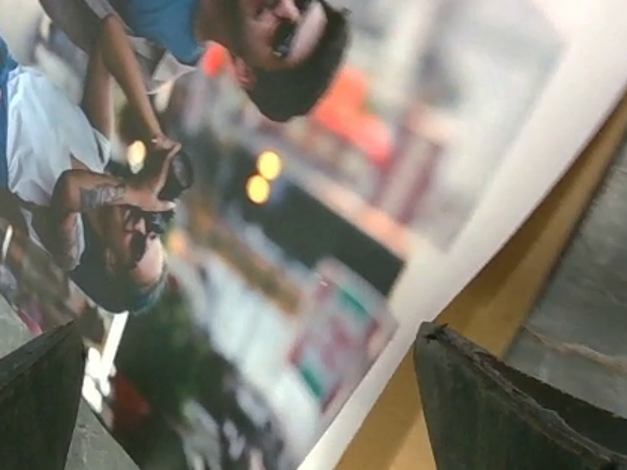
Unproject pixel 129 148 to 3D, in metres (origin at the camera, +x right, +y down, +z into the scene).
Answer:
(-0.070, -0.033, 0.242)

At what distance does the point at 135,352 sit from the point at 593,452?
20.3cm

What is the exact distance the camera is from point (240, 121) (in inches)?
8.12

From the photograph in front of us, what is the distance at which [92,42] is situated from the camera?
0.822ft

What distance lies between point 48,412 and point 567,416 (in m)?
0.089

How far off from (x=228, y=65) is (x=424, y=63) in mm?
69

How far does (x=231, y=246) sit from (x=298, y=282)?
0.029m

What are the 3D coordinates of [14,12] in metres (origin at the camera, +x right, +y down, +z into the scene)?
(-0.137, -0.101, 0.287)

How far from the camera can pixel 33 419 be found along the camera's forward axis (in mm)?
108

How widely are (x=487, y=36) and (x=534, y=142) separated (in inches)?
1.08

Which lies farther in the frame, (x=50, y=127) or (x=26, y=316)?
(x=26, y=316)

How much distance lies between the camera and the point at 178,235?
0.229m

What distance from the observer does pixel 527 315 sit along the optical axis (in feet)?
0.521

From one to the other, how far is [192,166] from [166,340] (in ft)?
0.220

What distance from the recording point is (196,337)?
0.747 ft

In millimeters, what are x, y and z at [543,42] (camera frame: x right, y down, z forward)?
(50, -42, 149)

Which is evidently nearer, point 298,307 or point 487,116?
point 487,116

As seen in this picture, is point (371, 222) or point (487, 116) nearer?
point (487, 116)

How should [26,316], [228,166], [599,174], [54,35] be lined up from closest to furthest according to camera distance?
[599,174] → [228,166] → [54,35] → [26,316]

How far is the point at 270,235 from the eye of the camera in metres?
0.203

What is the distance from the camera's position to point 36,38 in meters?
0.277

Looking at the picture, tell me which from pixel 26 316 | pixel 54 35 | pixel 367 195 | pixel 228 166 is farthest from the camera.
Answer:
pixel 26 316

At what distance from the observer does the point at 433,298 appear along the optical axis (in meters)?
0.172
